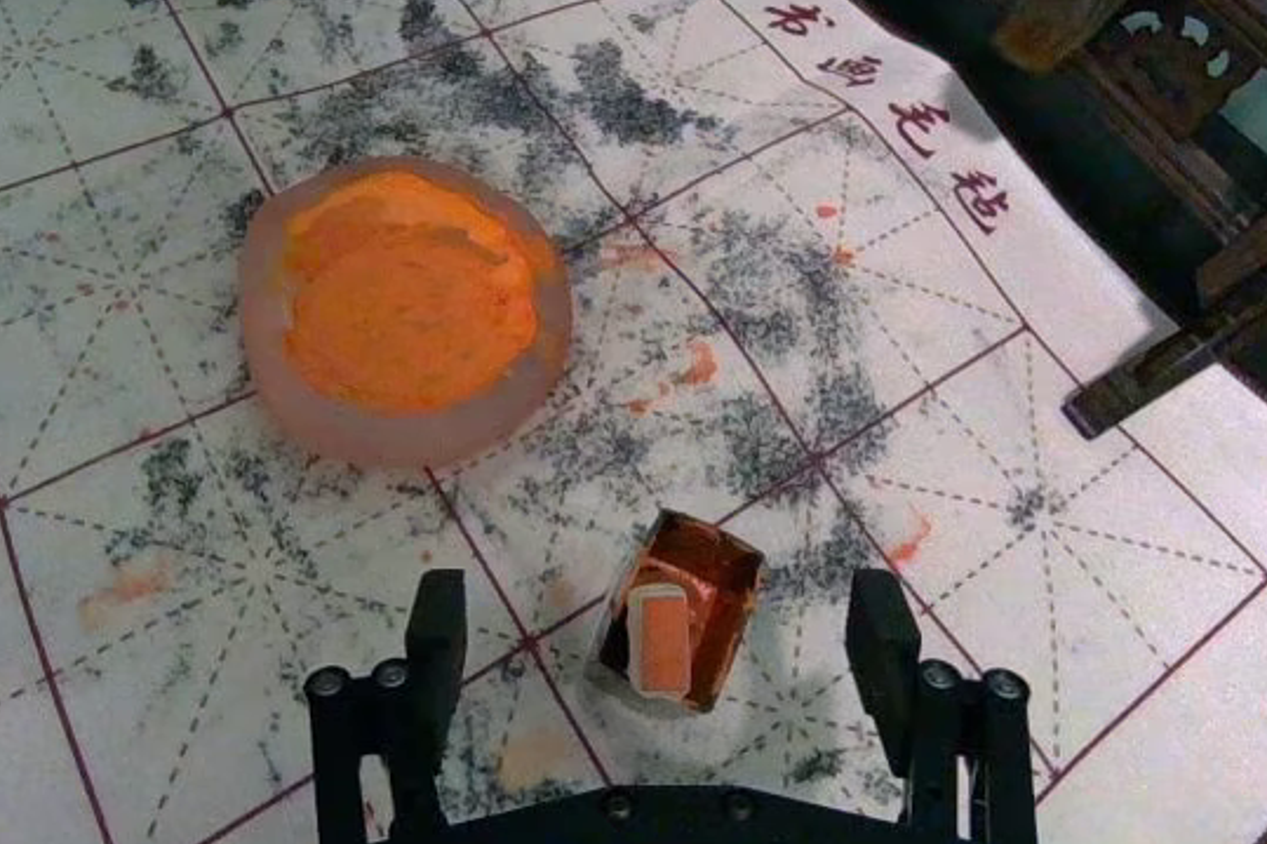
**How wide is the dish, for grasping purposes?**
0.092 metres.

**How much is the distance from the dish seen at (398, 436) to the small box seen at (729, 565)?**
0.094 metres.

